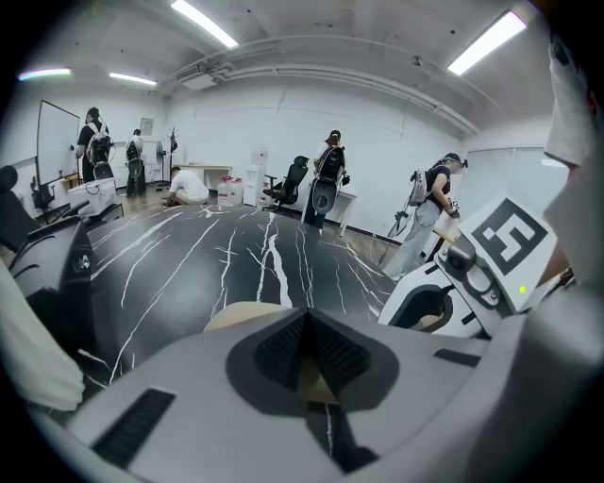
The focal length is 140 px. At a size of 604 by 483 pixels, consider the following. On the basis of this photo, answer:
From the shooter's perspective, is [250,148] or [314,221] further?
[250,148]

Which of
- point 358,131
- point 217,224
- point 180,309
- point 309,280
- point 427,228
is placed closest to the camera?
point 180,309

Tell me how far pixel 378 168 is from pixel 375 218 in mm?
967

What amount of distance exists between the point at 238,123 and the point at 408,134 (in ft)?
11.385

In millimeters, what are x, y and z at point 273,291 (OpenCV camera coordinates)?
(-46, 79, 204)

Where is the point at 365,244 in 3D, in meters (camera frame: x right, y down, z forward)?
(1.071, 0.089, 2.354)

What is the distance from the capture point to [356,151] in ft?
7.506

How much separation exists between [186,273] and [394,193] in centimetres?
308.1

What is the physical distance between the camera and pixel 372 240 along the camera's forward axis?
2.660 metres

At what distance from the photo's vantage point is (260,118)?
2342mm

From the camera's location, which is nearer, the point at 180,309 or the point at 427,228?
the point at 180,309

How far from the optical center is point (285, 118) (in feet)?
7.485

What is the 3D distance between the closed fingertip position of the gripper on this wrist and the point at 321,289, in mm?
128

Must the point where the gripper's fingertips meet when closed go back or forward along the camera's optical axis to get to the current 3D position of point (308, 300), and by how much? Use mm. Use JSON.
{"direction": "forward", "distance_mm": 94}

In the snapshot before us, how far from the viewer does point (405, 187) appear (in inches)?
90.72

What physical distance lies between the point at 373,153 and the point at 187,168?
358.3cm

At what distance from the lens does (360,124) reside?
6.829 ft

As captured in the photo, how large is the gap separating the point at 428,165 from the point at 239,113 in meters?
4.072

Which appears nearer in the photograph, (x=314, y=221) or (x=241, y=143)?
(x=314, y=221)

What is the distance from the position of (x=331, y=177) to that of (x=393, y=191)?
1.464 metres

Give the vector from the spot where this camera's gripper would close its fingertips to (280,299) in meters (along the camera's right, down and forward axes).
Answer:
(-0.041, 0.033, 0.084)

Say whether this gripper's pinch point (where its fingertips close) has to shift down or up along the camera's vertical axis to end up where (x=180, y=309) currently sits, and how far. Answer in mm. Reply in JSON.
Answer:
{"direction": "down", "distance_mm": 33}

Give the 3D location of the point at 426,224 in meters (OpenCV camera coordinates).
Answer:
(1.137, -0.146, 1.083)

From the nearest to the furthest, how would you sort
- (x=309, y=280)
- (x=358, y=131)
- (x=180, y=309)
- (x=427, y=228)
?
(x=180, y=309), (x=309, y=280), (x=427, y=228), (x=358, y=131)

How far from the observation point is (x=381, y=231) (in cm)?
270.9

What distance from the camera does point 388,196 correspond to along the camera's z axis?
244.4 centimetres

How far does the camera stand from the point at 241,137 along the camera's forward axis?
2554mm
